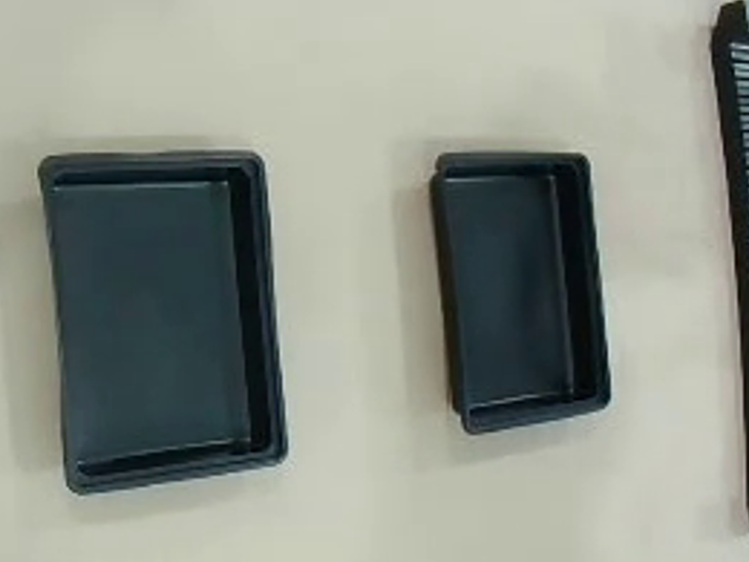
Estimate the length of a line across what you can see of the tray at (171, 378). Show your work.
Real size ≈ 18.8 cm
Opposite edges: (151, 158), (177, 479)
Size in the image = √((177 - 151)² + (479 - 158)²) = 322 px
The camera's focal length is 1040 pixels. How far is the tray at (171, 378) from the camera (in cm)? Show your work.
Distance from the camera = focal length × real size / size in the image = 1040 × 18.8 / 322 = 60.7 cm
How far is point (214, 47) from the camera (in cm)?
62.8
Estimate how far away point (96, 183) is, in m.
0.594
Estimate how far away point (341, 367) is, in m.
0.678
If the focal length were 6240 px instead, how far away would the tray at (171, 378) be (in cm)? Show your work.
Distance from the camera = focal length × real size / size in the image = 6240 × 18.8 / 322 = 364.3 cm
